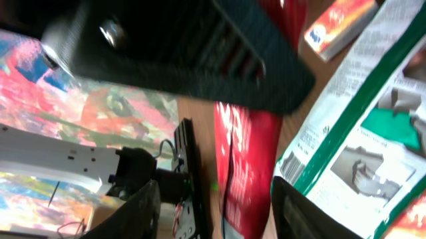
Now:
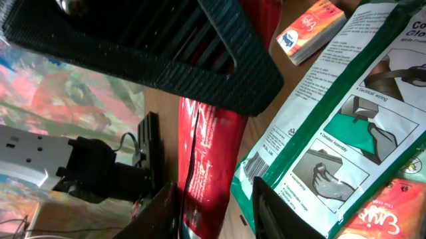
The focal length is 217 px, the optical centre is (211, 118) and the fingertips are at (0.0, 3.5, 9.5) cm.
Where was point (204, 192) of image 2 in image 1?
[244, 192]
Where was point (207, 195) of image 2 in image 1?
[248, 195]
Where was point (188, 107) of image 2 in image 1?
[222, 112]
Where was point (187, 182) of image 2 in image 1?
[227, 183]
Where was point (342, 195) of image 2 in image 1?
[386, 192]
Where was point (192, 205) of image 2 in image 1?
[234, 206]
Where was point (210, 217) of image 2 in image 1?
[252, 217]
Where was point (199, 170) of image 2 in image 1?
[238, 171]
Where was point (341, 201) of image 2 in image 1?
[385, 199]
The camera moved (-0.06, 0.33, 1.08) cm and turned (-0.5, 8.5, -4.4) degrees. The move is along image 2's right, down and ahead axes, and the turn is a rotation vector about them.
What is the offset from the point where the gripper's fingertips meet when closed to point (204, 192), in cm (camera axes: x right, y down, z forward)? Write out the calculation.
In image 1: (244, 192)
Lens distortion: small
Without the rotation = (244, 192) rotated by (0.5, -8.5, 4.4) degrees = (206, 190)
Parallax in x = 206 - 204 = 2 px, too small to triangulate
Depth ~ 7.5 cm
Right of the camera = (x - centre x) * depth / focal length = (204 - 211) * 7.5 / 217 = -0.2 cm
Down from the camera = (y - centre y) * depth / focal length = (192 - 118) * 7.5 / 217 = 2.6 cm
Offset = (right, down, depth) - fingertips = (-0.2, 2.6, 7.5) - (0.0, 3.5, 9.5) = (-0.2, -0.9, -2.0) cm
Is that point where the fingertips would close? maybe
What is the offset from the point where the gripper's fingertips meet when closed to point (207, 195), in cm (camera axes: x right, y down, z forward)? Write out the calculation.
In image 1: (248, 195)
Lens distortion: small
Without the rotation = (248, 195) rotated by (0.5, -8.5, 4.4) degrees = (210, 193)
Parallax in x = 210 - 207 = 3 px, too small to triangulate
Depth ~ 7.5 cm
Right of the camera = (x - centre x) * depth / focal length = (207 - 211) * 7.5 / 217 = -0.1 cm
Down from the camera = (y - centre y) * depth / focal length = (195 - 118) * 7.5 / 217 = 2.7 cm
Offset = (right, down, depth) - fingertips = (-0.1, 2.7, 7.5) - (0.0, 3.5, 9.5) = (-0.1, -0.8, -2.0) cm
Is that point where the fingertips would close? maybe
